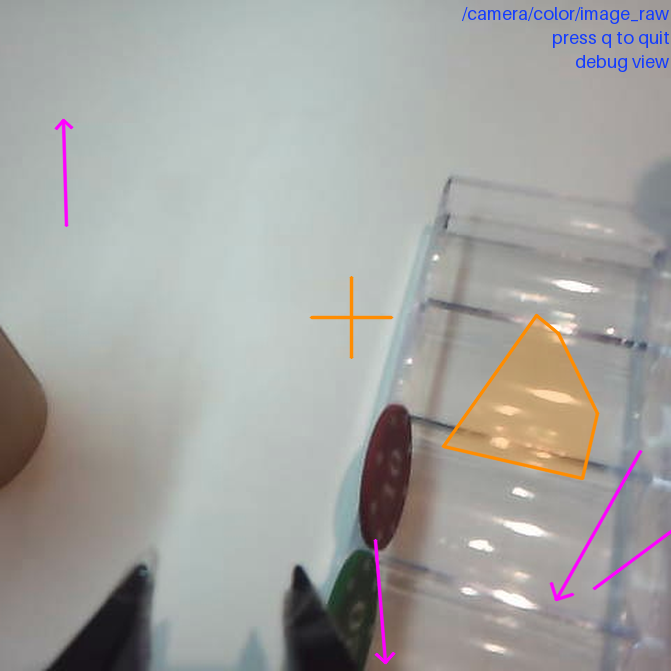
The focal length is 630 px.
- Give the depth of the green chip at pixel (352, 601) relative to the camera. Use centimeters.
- 14.9 centimeters.
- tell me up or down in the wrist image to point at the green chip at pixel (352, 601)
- Down.
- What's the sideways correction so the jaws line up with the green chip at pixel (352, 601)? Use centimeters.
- Right 2.6 centimeters.
